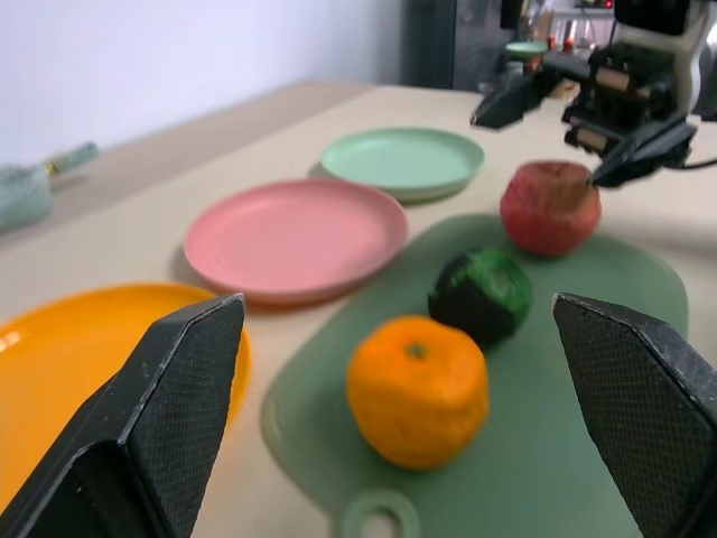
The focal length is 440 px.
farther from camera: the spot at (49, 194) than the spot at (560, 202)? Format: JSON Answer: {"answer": true}
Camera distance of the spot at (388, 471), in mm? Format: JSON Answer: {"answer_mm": 220}
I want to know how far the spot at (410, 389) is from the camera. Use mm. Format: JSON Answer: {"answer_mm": 192}
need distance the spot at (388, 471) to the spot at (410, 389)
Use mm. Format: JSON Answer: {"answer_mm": 57}
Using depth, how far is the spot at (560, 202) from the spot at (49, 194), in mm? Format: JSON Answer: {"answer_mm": 519}
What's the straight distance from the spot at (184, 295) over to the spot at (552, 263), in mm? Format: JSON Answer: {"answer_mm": 285}
